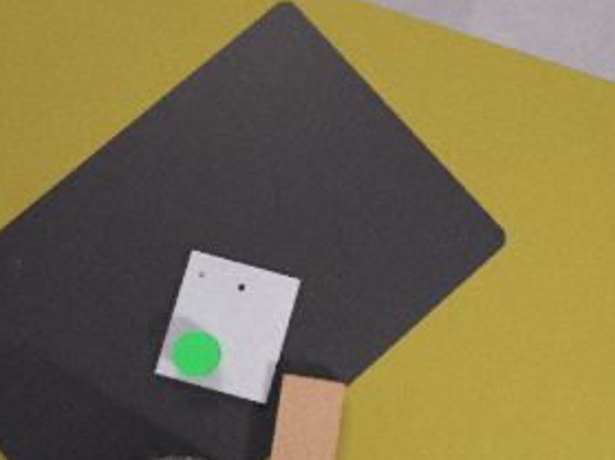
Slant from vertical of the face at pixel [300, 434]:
90 deg
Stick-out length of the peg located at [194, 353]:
21 mm
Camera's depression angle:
81 deg
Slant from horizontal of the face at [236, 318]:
0 deg
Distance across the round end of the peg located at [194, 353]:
35 mm
